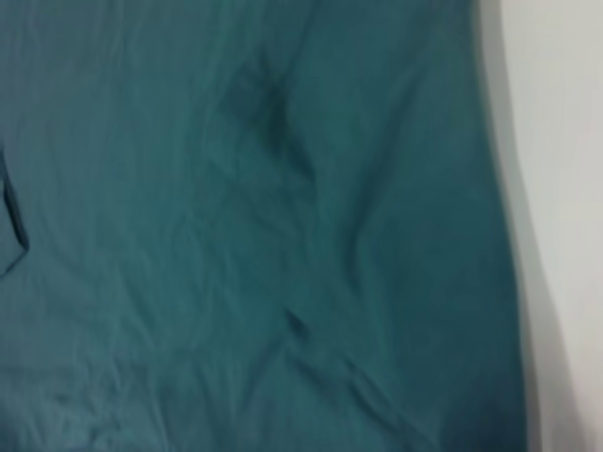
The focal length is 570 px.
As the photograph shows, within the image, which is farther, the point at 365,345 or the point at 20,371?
the point at 20,371

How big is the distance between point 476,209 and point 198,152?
0.497 feet

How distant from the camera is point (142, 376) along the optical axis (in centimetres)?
32.0

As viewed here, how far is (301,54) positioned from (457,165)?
9.4 centimetres

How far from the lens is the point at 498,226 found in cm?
22.9

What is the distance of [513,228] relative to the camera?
0.746ft

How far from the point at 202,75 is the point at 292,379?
167 millimetres

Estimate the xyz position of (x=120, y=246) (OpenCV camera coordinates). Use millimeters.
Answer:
(-110, 10, 338)

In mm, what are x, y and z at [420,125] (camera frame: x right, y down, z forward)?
(47, -43, 239)

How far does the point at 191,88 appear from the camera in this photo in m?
0.314

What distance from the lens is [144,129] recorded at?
0.332m

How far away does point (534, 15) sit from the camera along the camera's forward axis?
22.2 cm

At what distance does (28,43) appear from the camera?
40.7cm

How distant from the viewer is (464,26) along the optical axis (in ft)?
0.761

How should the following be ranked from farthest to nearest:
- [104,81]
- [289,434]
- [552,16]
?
1. [104,81]
2. [289,434]
3. [552,16]

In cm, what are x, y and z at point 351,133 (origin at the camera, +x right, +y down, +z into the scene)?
(2.0, -4.3, 25.5)

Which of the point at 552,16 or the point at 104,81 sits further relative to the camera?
the point at 104,81

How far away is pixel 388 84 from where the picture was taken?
246 mm

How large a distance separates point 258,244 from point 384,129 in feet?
0.278

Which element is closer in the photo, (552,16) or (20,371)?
(552,16)

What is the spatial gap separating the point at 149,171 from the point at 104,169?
0.130ft

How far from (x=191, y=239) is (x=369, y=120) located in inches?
4.67

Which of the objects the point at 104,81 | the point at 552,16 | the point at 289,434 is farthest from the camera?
the point at 104,81
